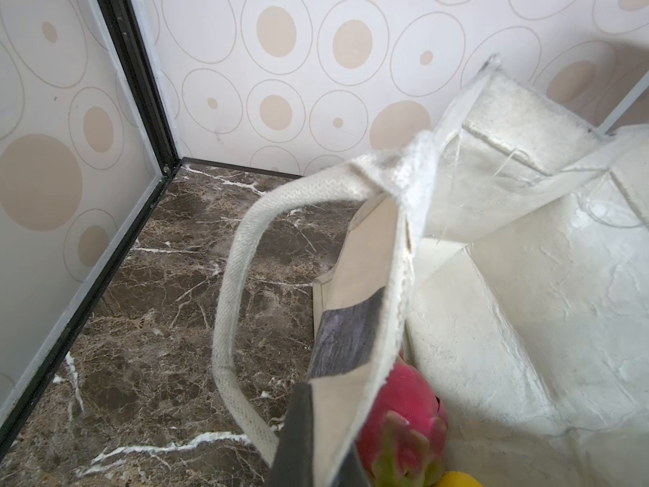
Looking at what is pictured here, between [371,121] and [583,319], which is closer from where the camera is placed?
[583,319]

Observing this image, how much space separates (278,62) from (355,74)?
12.0 centimetres

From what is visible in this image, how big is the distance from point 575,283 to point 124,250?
1.777 ft

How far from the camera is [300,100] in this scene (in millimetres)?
463

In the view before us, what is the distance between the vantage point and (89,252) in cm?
38.7

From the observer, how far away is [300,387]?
0.289 ft

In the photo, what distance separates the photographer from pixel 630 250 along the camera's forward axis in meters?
0.194

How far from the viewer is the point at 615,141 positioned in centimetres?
16.3

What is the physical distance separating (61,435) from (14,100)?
31.8 cm

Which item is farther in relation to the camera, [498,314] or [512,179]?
[498,314]

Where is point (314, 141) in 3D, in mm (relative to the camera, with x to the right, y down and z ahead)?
(-21, -179, 515)

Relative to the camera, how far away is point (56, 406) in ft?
0.872

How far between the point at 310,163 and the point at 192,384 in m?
0.405

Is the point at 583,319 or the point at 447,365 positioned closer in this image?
the point at 583,319

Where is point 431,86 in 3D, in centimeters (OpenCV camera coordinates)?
(16.8, -23.2, 44.0)

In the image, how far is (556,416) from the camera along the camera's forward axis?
0.240m

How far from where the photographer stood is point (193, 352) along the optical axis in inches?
12.43
